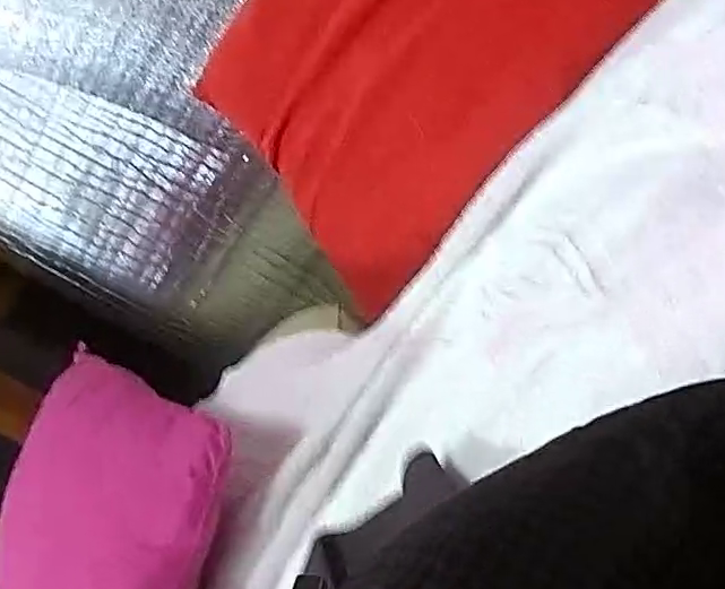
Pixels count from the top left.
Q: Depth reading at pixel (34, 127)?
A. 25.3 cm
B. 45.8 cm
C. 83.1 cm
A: C
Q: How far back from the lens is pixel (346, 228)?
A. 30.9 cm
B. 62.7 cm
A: B
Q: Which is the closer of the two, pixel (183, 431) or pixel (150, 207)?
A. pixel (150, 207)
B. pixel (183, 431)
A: B
